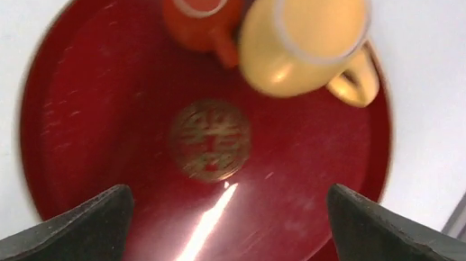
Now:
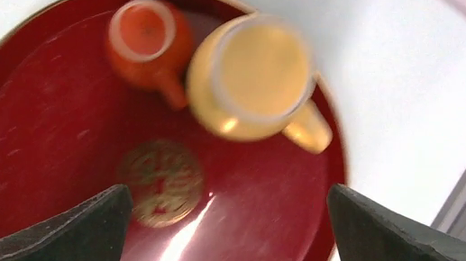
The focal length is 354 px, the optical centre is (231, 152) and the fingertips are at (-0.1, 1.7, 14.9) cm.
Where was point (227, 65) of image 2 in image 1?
[289, 10]
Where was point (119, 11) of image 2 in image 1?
out of view
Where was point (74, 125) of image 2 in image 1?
[129, 87]
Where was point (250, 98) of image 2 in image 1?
[310, 41]
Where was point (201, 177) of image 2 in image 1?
[249, 135]
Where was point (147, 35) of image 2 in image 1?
out of view
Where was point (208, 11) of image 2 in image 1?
out of view
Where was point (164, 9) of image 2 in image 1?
out of view
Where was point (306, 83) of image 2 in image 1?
[364, 24]
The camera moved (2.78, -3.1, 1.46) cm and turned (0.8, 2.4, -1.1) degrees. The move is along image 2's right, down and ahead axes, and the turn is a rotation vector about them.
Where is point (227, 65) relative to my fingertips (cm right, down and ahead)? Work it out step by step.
In image 1: (289, 10)
Lens distortion: small
Without the rotation = (289, 10) rotated by (-0.8, -2.4, 1.1) degrees = (276, 18)
Parallax in x = 276 - 227 = 49 px
Pixels from centre = 276 - 231 = 45 px
Depth = (focal length · move right - pixels from centre · move ahead) / parallax = (354 · 2.78 - 45 · 1.46) / 49 = (984.12 - 65.7) / 49 = 918.42 / 49 = 18.7 cm
Right of the camera = (x - centre x) · depth / focal length = (227 - 231) · 18.7 / 354 = -0.2 cm
Down from the camera = (y - centre y) · depth / focal length = (65 - 152) · 18.7 / 354 = -4.6 cm
From the fingertips = (right, down, depth) - fingertips = (-0.2, -4.6, 18.7) - (-0.1, 1.7, 14.9) = (-0.1, -6.3, 3.8) cm
Between the fingers? no
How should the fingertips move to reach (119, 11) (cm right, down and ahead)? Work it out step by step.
In image 1: out of view, so can't triangulate
Estimated depth ≈ 22.1 cm
Right of the camera = (x - centre x) · depth / focal length = (119 - 231) · 22.1 / 354 = -7.0 cm
Down from the camera = (y - centre y) · depth / focal length = (11 - 152) · 22.1 / 354 = -8.8 cm
From the fingertips = (right, down, depth) - fingertips = (-7.0, -8.8, 22.1) - (-0.1, 1.7, 14.9) = (-6.9, -10.5, 7.2) cm
Between the fingers? no
